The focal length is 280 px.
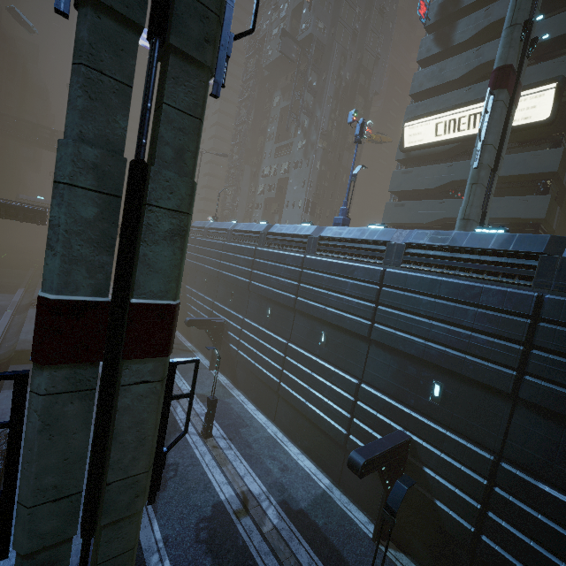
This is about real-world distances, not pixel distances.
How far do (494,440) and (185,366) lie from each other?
23.2 metres

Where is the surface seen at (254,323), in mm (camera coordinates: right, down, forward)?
(-2309, 3233, 22734)

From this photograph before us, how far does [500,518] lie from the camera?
983 centimetres

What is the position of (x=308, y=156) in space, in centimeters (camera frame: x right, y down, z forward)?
(365, -1827, 4103)

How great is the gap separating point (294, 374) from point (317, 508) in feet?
22.8

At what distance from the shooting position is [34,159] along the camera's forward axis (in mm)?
74812

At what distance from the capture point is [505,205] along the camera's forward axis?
20.0 meters

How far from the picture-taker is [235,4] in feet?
219

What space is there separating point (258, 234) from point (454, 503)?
20.2 meters

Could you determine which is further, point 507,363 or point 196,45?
point 507,363

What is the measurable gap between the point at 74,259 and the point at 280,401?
57.6 ft

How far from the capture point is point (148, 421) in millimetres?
5746

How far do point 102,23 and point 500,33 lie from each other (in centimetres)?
3128

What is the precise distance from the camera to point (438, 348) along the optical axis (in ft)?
38.7

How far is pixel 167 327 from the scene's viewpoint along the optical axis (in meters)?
5.60

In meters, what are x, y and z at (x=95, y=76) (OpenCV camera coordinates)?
(-2.86, -3.14, 4.30)

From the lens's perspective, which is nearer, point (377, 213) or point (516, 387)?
point (516, 387)

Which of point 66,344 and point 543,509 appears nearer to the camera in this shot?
point 66,344

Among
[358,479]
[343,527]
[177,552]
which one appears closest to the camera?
[177,552]

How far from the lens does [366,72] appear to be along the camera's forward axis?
43781 millimetres

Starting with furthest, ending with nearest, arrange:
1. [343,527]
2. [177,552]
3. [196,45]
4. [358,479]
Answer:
[358,479] → [343,527] → [177,552] → [196,45]

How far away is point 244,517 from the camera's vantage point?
12.5m

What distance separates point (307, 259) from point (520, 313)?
36.6 feet
